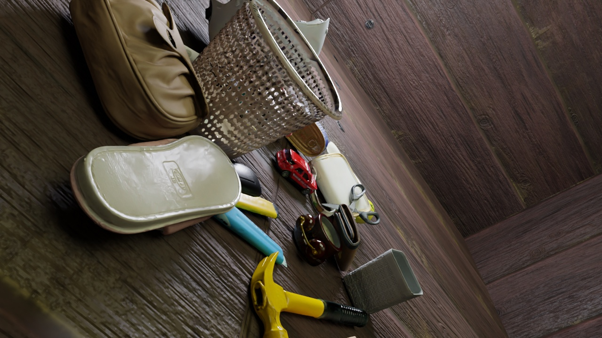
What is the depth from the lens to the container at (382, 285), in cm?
82.2
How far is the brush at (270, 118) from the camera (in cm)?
92.8
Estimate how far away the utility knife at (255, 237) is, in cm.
61.4
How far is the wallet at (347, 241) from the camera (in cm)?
82.0
